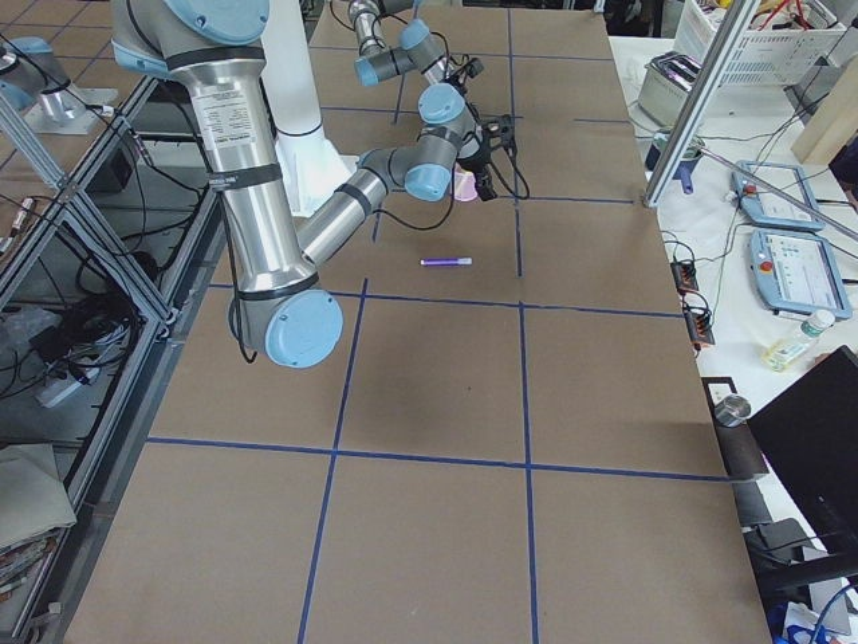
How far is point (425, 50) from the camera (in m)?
1.22
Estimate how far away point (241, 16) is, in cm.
55.8
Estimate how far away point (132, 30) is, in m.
0.62
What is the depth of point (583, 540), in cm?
93.1
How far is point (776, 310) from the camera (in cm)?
134.7
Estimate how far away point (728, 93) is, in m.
1.98
